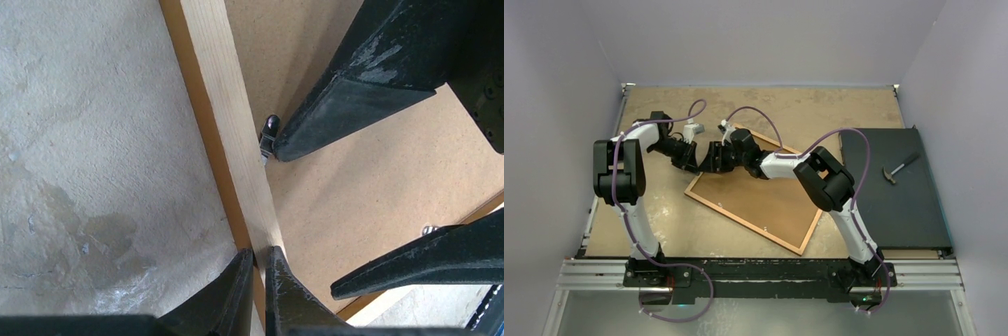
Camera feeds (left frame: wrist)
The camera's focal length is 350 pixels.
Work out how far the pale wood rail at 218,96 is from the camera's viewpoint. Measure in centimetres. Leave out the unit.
11.7

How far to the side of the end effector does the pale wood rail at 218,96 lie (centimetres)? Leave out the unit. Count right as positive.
-1.3

